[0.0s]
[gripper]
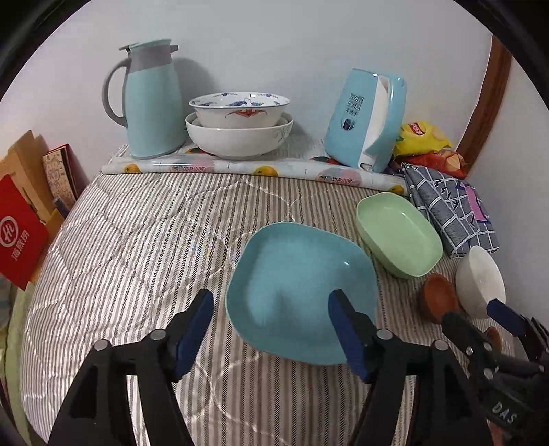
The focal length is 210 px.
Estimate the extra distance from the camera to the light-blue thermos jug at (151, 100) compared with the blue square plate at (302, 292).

~0.051 m.

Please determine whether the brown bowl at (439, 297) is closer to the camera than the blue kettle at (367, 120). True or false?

True.

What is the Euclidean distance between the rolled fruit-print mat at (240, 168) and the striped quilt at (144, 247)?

~0.186 m.

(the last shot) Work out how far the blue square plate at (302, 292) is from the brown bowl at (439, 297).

~0.198 m.

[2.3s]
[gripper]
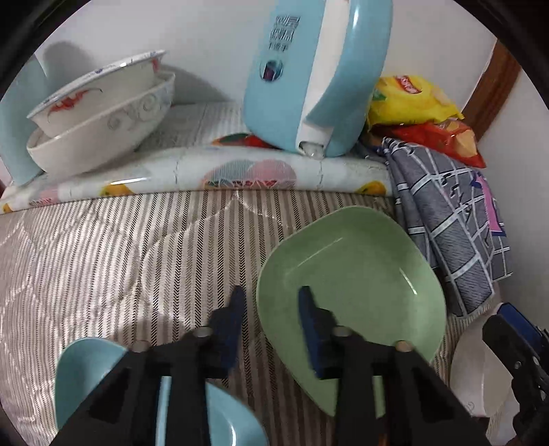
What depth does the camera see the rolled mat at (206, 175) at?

~0.158 m.

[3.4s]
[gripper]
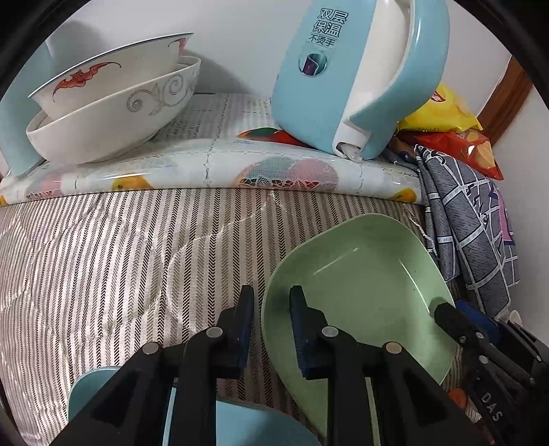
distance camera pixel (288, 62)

~0.148 m.

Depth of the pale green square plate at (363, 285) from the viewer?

~0.143 m.

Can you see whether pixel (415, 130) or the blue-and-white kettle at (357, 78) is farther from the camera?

Pixel (415, 130).

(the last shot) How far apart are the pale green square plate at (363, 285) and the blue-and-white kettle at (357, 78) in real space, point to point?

~0.159 m.

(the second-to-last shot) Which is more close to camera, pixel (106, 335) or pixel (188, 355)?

Pixel (188, 355).

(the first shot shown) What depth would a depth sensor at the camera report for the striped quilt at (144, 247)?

~0.234 m.

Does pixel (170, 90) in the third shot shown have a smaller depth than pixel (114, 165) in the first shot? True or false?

True.

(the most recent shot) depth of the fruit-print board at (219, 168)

~0.139 m.

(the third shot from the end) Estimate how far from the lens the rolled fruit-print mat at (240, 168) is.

~0.319 m.

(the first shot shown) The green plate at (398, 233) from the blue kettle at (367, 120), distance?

~0.197 m.

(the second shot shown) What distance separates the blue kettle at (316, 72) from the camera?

~0.124 m.

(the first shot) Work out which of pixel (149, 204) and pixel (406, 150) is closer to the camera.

Pixel (149, 204).

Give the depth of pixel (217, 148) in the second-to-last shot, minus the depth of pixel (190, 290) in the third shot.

0.057 m.

